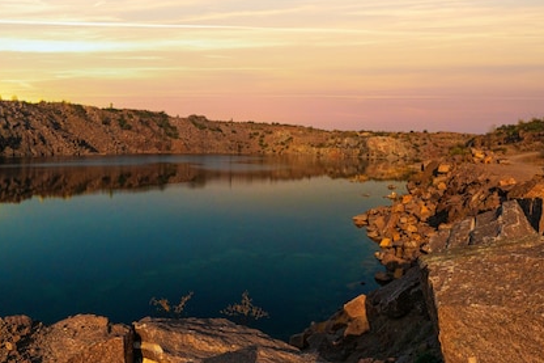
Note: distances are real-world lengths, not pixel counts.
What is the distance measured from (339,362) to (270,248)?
1538 centimetres

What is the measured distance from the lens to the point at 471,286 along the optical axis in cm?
528

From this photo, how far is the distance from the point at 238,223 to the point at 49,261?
498 inches

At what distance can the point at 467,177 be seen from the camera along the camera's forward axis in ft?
93.6

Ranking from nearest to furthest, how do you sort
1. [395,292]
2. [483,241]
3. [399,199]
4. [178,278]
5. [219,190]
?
[483,241] → [395,292] → [178,278] → [399,199] → [219,190]

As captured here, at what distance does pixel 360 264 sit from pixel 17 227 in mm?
20028

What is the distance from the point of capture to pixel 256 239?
27.8m

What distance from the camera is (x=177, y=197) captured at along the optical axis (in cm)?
4208

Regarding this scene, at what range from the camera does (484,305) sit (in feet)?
16.1

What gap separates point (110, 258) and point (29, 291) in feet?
16.3

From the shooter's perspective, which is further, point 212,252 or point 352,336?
point 212,252

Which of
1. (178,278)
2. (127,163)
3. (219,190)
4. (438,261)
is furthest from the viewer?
(127,163)

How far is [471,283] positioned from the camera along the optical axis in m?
5.33

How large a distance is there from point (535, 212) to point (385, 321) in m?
4.06

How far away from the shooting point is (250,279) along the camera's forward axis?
20.3 m

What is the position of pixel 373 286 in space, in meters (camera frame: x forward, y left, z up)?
(19.36, -3.93, -4.07)

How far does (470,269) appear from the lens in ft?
18.4

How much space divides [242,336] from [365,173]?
2379 inches

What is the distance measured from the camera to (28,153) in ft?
250

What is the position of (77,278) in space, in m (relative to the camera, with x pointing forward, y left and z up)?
(20.16, 7.96, -3.96)

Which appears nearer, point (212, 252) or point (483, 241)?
point (483, 241)

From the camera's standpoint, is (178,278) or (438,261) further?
(178,278)

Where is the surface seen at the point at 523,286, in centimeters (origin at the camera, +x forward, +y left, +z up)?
(514, -259, -108)
